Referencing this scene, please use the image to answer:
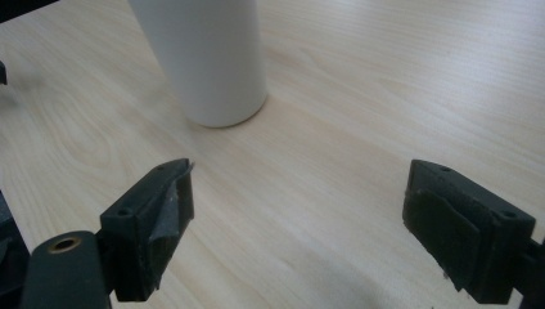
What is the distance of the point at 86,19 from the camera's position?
0.39 meters

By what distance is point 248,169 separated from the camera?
186mm

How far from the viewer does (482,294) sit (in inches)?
2.66

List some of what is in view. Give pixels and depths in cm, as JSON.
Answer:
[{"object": "cup", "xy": [206, 58], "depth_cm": 17.6}]

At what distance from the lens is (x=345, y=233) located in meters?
0.15

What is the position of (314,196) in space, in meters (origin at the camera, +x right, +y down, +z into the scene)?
(0.025, 0.025, 0.168)

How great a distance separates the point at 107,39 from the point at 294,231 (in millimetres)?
337

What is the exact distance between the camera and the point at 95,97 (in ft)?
0.86

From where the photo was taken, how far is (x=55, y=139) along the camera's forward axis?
0.23 meters

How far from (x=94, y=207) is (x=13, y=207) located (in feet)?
0.20

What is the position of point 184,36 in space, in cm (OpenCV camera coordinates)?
(-5.1, -6.9, 16.3)

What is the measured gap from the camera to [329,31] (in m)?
0.29

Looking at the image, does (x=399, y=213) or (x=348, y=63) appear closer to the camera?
(x=399, y=213)

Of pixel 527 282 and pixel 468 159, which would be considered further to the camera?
pixel 468 159

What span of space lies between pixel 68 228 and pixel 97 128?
92 millimetres

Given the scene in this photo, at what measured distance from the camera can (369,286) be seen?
0.436 ft

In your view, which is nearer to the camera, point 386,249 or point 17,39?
point 386,249
